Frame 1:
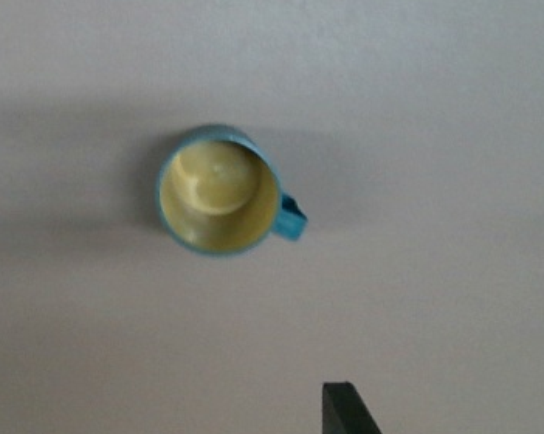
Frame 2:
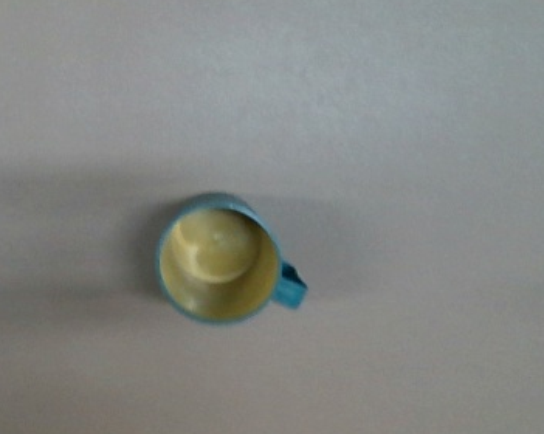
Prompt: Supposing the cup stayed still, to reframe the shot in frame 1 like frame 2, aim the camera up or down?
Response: Up.

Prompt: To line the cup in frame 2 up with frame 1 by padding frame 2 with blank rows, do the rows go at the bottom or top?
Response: Bottom.

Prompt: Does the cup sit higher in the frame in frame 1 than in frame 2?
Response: Yes.

